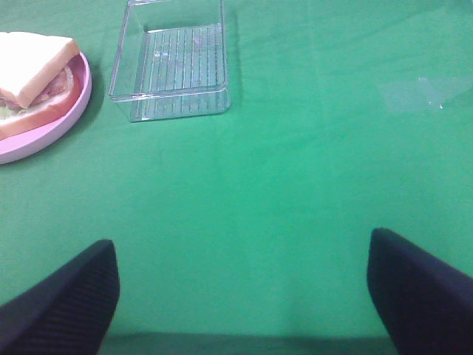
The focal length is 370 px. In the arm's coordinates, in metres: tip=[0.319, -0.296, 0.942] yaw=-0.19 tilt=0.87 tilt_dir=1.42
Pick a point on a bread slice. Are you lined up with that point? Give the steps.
Bread slice: at (33, 58)
Where the gripper would land, going straight down: (241, 326)
Error right in the picture ≈ -0.240 m
Error up in the picture ≈ 0.289 m
Picture right, in the arm's axes = (cos(yaw), sin(yaw)) = (cos(-0.19), sin(-0.19)) = (0.982, -0.189)
Picture up, in the arm's axes = (-sin(yaw), cos(yaw)) = (0.189, 0.982)
Move = error right · picture right + error up · picture up = -0.240 · (0.982, -0.189) + 0.289 · (0.189, 0.982) = (-0.181, 0.329) m
Goal = tip + move = (0.319, -0.296) + (-0.181, 0.329) = (0.138, 0.033) m
Distance to move = √((-0.181)² + 0.329²) = 0.376 m
Lined up (within 0.02 m)? 0.376 ≥ 0.02, so no
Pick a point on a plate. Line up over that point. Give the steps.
Plate: at (17, 147)
Where the gripper would land, going straight down: (241, 326)
Error right in the picture ≈ -0.238 m
Error up in the picture ≈ 0.178 m
Picture right, in the arm's axes = (cos(yaw), sin(yaw)) = (cos(-0.19), sin(-0.19)) = (0.982, -0.189)
Picture up, in the arm's axes = (-sin(yaw), cos(yaw)) = (0.189, 0.982)
Move = error right · picture right + error up · picture up = -0.238 · (0.982, -0.189) + 0.178 · (0.189, 0.982) = (-0.200, 0.220) m
Goal = tip + move = (0.319, -0.296) + (-0.200, 0.220) = (0.119, -0.076) m
Distance to move = √((-0.200)² + 0.220²) = 0.297 m
Lined up to begin with (within 0.02 m)? 0.297 ≥ 0.02, so no
